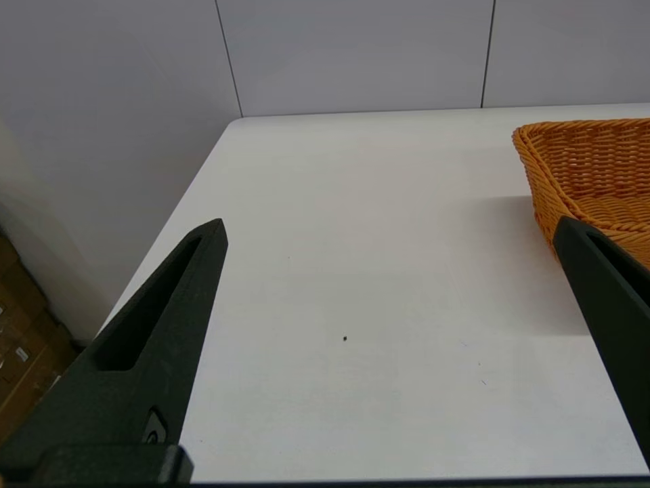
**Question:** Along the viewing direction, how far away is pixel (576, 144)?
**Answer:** ~17.4 in

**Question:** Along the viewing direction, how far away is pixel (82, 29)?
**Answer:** ~26.9 in

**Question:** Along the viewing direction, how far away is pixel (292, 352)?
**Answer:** ~14.1 in

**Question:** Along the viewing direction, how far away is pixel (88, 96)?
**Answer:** ~29.6 in

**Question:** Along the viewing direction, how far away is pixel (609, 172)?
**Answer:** ~17.7 in

